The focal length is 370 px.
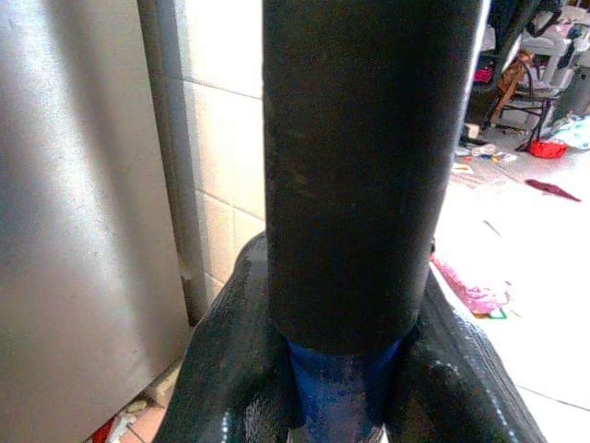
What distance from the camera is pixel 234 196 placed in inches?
29.54

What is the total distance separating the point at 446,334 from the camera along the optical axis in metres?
0.061

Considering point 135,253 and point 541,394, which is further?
point 541,394

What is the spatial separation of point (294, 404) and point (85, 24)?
0.619m

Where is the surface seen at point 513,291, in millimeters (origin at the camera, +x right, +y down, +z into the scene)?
(783, 259, 1332)

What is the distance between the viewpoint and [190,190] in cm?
82.7

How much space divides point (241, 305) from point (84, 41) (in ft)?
1.984

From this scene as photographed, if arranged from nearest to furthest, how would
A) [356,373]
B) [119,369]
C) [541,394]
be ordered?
[356,373], [119,369], [541,394]

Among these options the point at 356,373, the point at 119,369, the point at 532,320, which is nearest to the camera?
the point at 356,373

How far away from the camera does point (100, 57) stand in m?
0.552

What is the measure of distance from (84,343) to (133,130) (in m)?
0.398

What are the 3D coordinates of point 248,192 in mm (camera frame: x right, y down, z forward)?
(-86, -49, 718)

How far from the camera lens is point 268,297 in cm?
6.6

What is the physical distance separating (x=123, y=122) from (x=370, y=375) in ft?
2.127

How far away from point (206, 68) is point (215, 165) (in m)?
0.182

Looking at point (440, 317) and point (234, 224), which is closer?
point (440, 317)

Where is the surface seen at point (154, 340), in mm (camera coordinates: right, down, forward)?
(-307, 269, 832)

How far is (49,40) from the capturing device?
0.495 metres

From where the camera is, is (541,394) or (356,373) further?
(541,394)

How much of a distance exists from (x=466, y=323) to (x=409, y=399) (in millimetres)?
16

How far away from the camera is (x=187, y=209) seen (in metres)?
0.840

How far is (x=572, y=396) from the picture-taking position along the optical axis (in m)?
0.991

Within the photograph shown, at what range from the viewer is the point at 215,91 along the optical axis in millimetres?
669
